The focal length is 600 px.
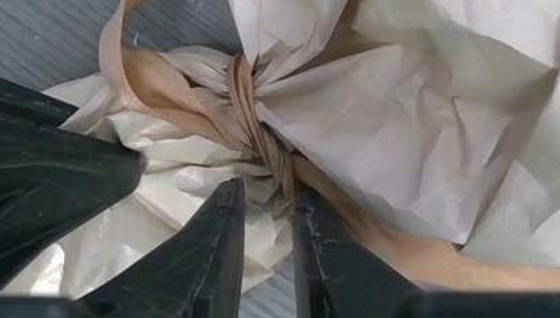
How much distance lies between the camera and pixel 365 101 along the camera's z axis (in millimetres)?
135

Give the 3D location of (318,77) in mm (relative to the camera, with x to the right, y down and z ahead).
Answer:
(9, -19, 140)

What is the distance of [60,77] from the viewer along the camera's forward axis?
0.633 ft

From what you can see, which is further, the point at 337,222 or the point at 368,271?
the point at 337,222

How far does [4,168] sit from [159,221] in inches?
2.36

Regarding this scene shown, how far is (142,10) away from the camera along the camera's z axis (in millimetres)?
186

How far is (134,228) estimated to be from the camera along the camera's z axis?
0.168 meters

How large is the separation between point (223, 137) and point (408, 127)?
0.147 feet

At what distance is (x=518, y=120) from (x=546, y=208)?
18 mm

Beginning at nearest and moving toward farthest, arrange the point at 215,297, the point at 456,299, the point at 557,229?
the point at 456,299 → the point at 215,297 → the point at 557,229

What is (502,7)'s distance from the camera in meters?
0.103

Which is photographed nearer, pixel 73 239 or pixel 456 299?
pixel 456 299

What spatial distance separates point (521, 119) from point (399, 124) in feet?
0.084

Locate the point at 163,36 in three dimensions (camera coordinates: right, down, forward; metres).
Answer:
(-0.036, -0.038, 0.187)

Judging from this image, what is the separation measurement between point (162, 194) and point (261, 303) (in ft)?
0.198

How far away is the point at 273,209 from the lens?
0.510 feet

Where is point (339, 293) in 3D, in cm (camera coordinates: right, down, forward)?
(0.8, 1.8, 8.2)

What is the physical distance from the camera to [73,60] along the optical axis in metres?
0.191

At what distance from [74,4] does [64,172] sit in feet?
0.261

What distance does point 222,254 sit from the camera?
106mm

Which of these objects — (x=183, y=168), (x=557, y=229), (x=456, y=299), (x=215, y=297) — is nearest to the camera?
(x=456, y=299)

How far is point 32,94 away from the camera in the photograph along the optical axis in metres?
0.136

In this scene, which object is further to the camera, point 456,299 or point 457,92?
point 457,92
